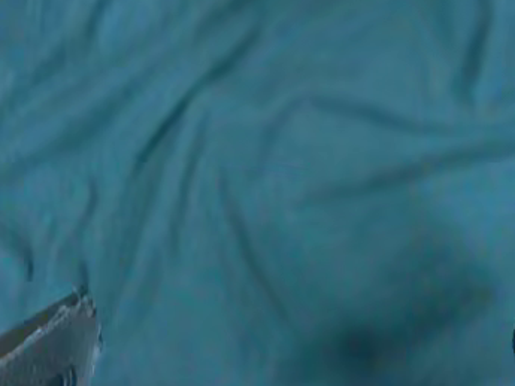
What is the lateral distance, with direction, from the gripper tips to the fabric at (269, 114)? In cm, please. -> 2.8 left
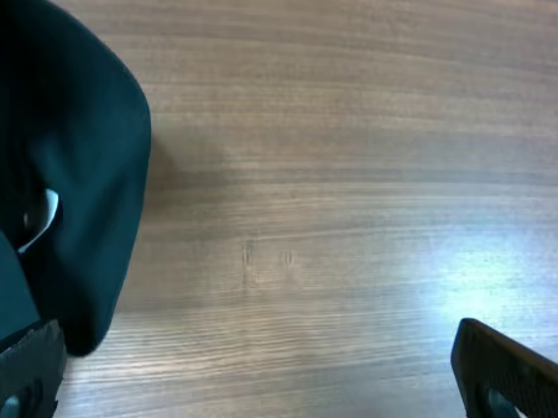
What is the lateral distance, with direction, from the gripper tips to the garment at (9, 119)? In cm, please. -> 11.3 left
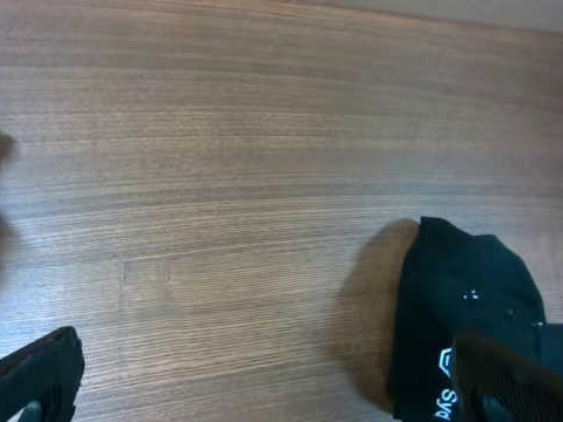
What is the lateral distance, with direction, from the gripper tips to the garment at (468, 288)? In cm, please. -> 17.2 right
